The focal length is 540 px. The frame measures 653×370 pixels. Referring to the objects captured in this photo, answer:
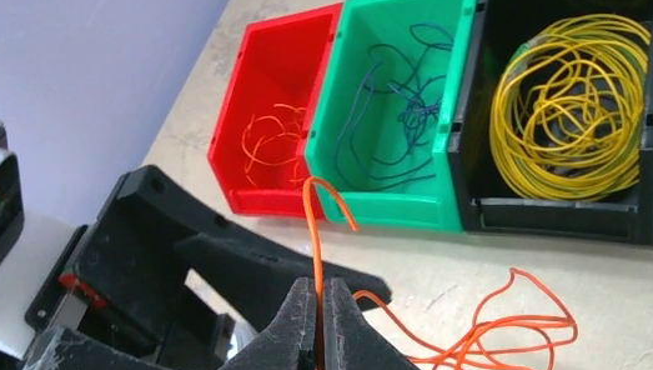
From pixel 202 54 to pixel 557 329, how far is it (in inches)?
22.03

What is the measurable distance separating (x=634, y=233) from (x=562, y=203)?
1.72 inches

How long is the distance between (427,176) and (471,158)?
3.32 inches

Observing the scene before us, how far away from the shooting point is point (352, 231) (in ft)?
1.559

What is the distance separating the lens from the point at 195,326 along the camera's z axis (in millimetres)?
245

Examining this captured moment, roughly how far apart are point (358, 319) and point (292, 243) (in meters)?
0.409

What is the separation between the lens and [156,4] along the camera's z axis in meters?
0.723

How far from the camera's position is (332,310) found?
0.113 meters

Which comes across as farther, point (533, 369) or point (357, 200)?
point (357, 200)

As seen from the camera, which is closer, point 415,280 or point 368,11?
point 415,280

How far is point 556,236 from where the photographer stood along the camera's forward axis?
1.122ft

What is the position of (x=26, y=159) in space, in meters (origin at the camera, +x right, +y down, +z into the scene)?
(-0.370, -0.031, 0.670)

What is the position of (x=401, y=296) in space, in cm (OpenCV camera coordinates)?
(5.9, 8.9, 42.4)

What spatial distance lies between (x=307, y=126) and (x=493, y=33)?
0.507ft

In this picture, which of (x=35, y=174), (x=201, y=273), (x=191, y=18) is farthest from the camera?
(x=191, y=18)

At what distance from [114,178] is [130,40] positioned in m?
0.183

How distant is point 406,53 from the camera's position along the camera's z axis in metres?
0.489

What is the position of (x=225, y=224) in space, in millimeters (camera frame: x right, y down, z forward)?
(-46, 18, 244)

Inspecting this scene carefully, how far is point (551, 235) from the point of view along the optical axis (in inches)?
13.51

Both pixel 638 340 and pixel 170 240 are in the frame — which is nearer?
pixel 170 240

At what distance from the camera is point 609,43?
14.79 inches

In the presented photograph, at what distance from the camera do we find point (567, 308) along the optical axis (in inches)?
13.74

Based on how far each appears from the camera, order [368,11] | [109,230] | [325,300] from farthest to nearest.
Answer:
[368,11]
[109,230]
[325,300]
